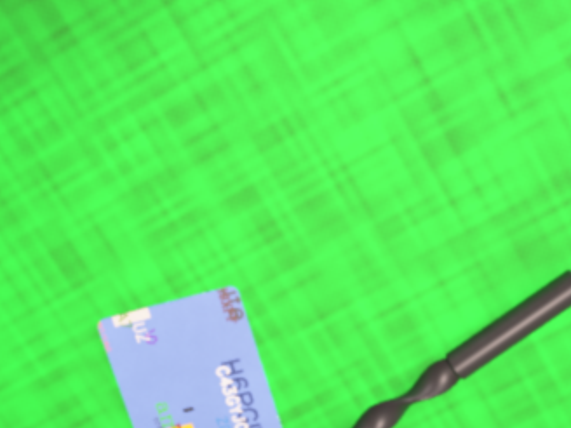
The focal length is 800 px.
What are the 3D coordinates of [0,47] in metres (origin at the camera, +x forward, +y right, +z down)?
(0.277, -0.097, -0.057)

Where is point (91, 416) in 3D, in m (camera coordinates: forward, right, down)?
(0.307, -0.073, 0.077)

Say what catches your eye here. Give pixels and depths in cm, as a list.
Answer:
- card (197,399): 30.1 cm

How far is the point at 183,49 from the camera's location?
0.272 m

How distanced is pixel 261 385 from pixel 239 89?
109 millimetres

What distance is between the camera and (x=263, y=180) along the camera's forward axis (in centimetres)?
28.0

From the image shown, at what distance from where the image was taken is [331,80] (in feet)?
0.887

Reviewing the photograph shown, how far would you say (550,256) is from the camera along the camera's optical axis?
278 millimetres

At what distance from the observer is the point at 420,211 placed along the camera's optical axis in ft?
0.913

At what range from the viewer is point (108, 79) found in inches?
10.89

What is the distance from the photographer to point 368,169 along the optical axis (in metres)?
0.276

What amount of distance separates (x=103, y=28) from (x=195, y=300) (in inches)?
3.94

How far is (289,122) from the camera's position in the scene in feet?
0.902
